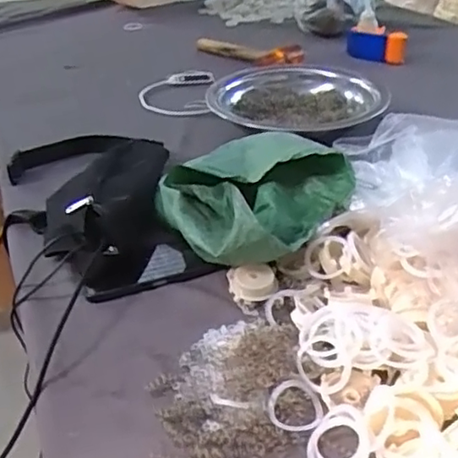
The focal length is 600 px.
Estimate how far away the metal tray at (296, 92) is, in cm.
106.1
